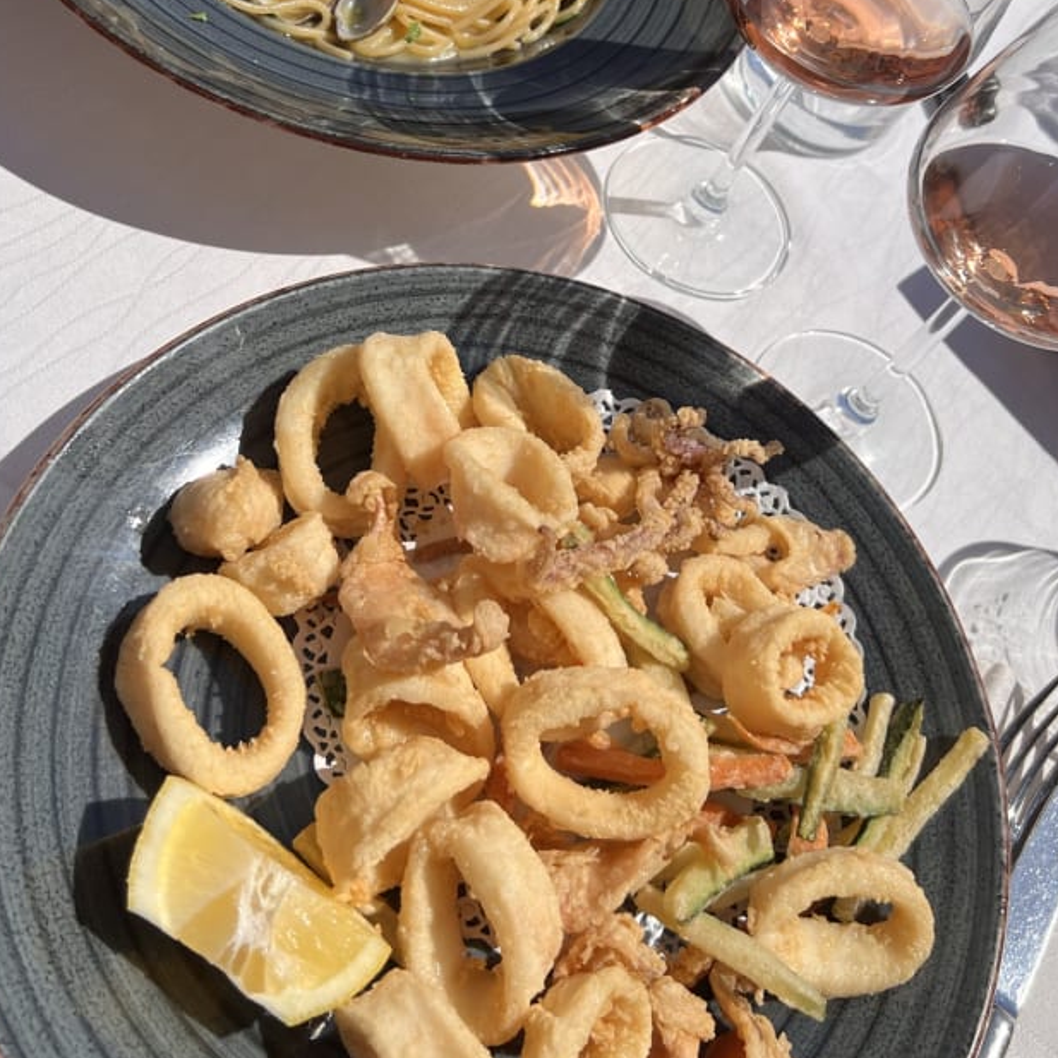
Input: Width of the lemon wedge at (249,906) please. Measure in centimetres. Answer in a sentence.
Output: The estimated width of the lemon wedge at (249,906) is 3.0 cm.
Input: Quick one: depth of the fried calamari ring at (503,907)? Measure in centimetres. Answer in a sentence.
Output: The distance from the camera to the fried calamari ring at (503,907) is 46.1 cm.
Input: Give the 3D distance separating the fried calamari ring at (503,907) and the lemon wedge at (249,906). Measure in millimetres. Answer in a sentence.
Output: The real-world distance between the fried calamari ring at (503,907) and the lemon wedge at (249,906) is approximately 59 mm.
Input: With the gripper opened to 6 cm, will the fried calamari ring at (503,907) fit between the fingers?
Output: yep
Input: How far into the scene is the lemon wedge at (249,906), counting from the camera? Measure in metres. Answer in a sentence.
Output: In this image, the depth of the lemon wedge at (249,906) is roughly 0.446 m.
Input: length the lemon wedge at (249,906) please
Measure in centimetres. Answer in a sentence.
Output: The estimate for the length of the lemon wedge at (249,906) is 6.2 cm.
